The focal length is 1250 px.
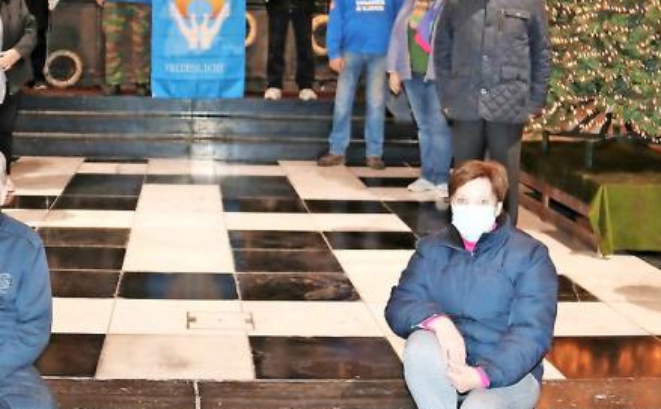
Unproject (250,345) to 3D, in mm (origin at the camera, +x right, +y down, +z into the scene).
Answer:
(-322, 568, 5062)

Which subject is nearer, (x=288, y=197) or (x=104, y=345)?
(x=104, y=345)

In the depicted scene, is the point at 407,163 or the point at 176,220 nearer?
the point at 176,220

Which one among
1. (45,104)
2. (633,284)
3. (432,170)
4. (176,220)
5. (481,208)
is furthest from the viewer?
(45,104)

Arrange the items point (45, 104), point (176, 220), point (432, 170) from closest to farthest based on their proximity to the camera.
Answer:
point (176, 220) < point (432, 170) < point (45, 104)

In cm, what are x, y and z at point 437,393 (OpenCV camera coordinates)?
(32, 58, 389)

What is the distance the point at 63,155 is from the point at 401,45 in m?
3.31

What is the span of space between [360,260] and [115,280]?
4.53 feet

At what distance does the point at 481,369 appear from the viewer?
3.81 m

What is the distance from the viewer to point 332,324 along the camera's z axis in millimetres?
5449

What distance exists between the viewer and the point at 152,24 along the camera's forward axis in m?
11.6

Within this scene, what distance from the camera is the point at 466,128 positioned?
6781mm

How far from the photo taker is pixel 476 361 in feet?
12.8

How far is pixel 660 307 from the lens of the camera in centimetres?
599

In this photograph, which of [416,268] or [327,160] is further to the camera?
[327,160]

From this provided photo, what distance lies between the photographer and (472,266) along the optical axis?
390 centimetres

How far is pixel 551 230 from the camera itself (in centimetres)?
791

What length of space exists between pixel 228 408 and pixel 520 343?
1025 millimetres

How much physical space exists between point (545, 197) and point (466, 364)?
4.48 meters

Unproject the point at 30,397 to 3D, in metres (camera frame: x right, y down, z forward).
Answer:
(-0.91, 0.59, 3.77)

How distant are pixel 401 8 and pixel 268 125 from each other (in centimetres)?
207

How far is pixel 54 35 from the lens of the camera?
1218 centimetres

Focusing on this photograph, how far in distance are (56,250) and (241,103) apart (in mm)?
4983
